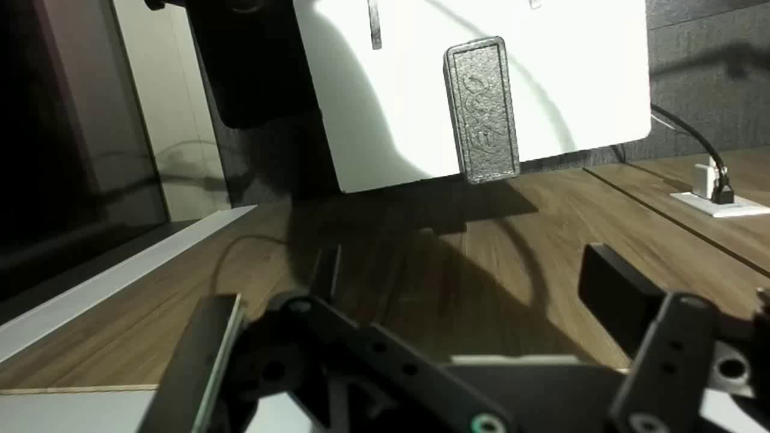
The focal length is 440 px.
Q: Give me the width of the eraser, please.
A: 5.7 centimetres
Q: What's the straight distance from the eraser at [482, 111] over to the white plate at [385, 113]?
A: 9.3 centimetres
Q: Measure the eraser for me, longest side.
A: 13.1 centimetres
